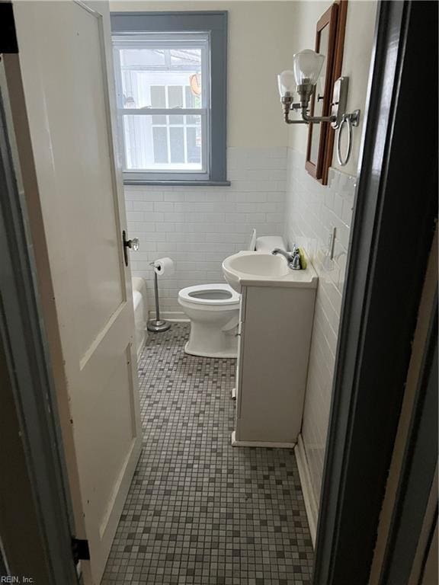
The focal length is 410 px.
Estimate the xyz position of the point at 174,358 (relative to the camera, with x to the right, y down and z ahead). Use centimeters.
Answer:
(-32, 47, 292)

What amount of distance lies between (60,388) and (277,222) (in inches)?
95.3

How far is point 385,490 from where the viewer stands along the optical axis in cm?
105

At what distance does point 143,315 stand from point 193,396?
909 millimetres

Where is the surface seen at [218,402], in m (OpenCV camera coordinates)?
(-0.01, 0.66, 2.45)

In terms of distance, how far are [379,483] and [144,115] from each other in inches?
114

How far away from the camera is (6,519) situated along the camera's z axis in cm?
109

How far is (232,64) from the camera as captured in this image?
2.84 m

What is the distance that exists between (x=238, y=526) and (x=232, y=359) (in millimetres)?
1349

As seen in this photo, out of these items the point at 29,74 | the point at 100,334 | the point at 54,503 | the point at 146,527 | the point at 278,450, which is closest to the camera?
the point at 29,74

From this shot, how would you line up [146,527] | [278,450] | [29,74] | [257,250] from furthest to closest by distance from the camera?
1. [257,250]
2. [278,450]
3. [146,527]
4. [29,74]

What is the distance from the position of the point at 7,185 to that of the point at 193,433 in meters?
1.68

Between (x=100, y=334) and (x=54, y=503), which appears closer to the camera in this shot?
(x=54, y=503)

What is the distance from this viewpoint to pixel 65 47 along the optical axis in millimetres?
1059

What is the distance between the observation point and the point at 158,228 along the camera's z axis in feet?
10.6

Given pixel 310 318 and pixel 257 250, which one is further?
pixel 257 250

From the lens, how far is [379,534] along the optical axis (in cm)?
109

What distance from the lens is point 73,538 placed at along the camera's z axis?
123 cm

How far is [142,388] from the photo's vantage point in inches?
101

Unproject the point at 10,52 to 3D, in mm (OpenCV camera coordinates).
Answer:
(-402, -462, 788)

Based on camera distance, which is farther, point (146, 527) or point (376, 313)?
point (146, 527)

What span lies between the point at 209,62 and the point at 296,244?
1465 millimetres

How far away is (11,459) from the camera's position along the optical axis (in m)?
1.01
